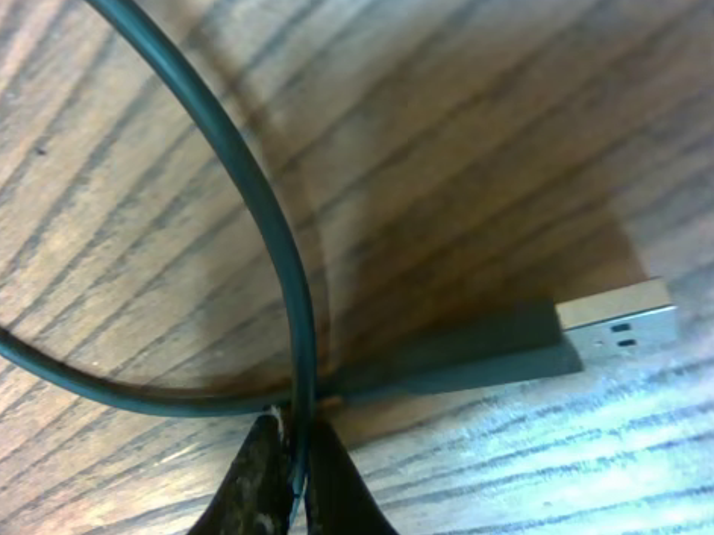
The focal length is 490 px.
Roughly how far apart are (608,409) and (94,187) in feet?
0.326

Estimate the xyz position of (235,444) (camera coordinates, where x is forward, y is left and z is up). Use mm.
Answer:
(104, 26, -38)

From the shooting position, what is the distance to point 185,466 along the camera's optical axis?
0.109m

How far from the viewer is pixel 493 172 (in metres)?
0.075

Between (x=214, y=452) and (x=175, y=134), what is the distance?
0.068 meters

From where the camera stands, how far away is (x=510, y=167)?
0.075m

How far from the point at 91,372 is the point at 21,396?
24 millimetres

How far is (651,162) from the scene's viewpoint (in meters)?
0.072

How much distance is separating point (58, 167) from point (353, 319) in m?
0.063

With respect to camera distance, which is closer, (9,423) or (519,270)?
(519,270)

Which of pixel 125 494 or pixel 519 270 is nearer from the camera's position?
pixel 519 270

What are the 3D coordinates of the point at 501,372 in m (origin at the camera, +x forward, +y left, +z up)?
(0.083, -0.023, -0.017)

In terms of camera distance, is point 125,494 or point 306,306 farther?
point 125,494

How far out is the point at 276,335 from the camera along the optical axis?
0.304 feet

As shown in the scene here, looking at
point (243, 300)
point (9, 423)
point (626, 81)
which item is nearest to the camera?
point (626, 81)

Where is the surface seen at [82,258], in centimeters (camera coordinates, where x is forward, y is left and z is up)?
(9.5, 5.6, 0.2)

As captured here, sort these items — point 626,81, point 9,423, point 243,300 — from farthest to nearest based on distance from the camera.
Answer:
point 9,423 > point 243,300 > point 626,81

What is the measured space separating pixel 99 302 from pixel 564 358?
88 millimetres

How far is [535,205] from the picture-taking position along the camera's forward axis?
0.250 feet

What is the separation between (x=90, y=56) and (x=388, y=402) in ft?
0.267

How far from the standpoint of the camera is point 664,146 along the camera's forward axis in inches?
2.81

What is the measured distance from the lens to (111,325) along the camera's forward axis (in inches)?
3.90

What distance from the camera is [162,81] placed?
0.251 feet
